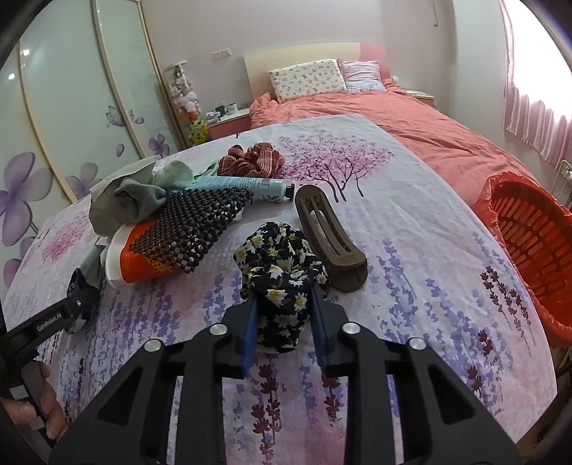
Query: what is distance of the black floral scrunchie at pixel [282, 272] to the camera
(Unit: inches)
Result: About 4.2 in.
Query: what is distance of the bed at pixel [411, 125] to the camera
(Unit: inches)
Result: About 39.5 in.
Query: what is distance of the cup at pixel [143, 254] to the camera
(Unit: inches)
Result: About 5.9 in.
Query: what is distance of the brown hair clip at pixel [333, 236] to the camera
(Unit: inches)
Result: About 6.5 in.
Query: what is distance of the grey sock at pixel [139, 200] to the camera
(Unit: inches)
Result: About 6.9 in.
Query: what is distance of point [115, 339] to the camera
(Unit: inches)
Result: About 5.4 in.
